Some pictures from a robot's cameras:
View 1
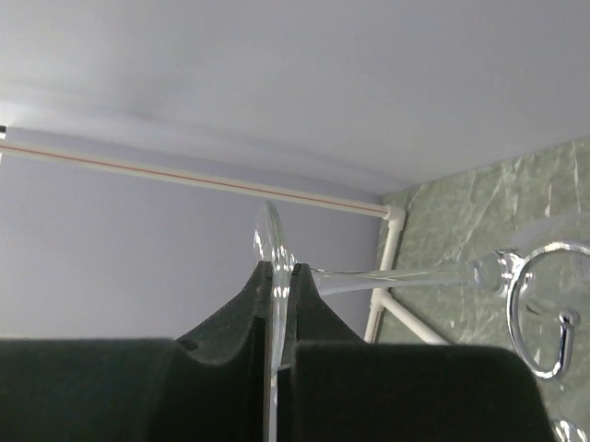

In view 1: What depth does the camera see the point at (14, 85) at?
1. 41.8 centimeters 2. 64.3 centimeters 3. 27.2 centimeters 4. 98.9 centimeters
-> 2. 64.3 centimeters
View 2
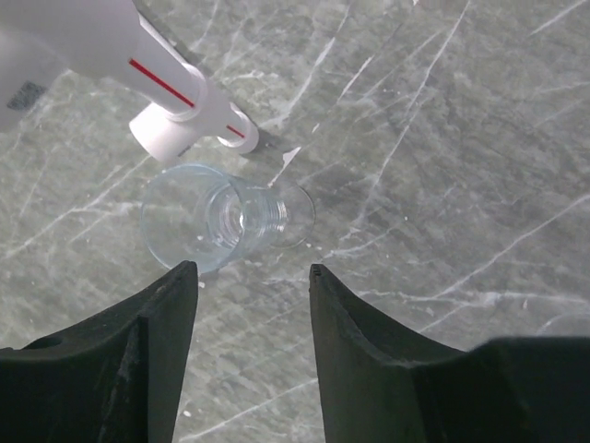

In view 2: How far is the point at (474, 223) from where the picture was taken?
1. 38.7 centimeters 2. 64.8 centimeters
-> 1. 38.7 centimeters
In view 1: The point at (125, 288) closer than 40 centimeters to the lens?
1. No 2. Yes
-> 1. No
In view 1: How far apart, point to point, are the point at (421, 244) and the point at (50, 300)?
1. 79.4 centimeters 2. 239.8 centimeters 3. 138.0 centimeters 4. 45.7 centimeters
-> 1. 79.4 centimeters
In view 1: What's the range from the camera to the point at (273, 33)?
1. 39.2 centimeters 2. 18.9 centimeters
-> 1. 39.2 centimeters
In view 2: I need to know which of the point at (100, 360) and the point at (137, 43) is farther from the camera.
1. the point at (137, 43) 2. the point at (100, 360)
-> 1. the point at (137, 43)
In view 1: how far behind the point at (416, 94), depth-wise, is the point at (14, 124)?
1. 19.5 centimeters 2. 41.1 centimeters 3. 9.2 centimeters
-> 2. 41.1 centimeters
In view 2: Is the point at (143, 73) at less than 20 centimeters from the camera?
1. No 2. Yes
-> 2. Yes
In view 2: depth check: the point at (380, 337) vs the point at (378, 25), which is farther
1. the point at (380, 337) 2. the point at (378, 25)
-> 2. the point at (378, 25)
